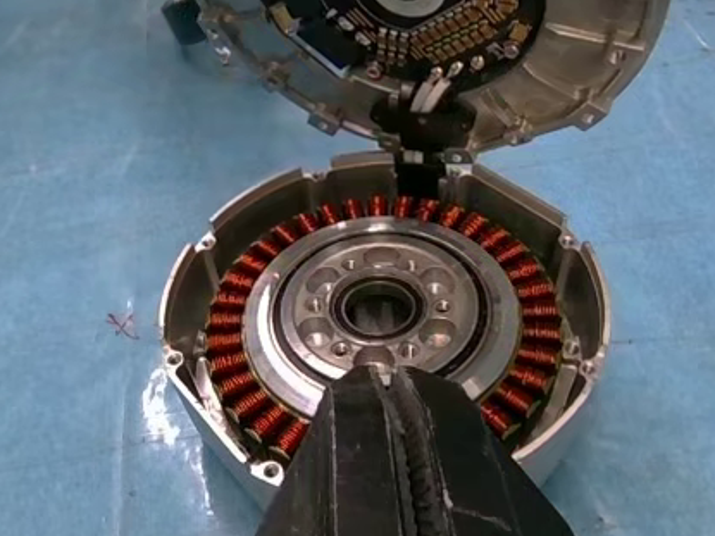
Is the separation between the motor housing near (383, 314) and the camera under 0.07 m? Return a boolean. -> False
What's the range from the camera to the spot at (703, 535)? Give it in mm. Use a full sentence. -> The estimated depth of the spot at (703, 535) from the camera is 144 mm.
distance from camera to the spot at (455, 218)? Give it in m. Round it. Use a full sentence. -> The distance between the lens and the spot at (455, 218) is 0.16 m.
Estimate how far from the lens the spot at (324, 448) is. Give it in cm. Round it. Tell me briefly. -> The spot at (324, 448) sits 7 cm from the camera.
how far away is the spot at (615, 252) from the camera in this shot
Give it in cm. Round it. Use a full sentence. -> The distance between the lens and the spot at (615, 252) is 20 cm.
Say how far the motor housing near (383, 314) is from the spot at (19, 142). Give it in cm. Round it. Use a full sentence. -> In the real scene, the motor housing near (383, 314) and the spot at (19, 142) are separated by 18 cm, point to point.
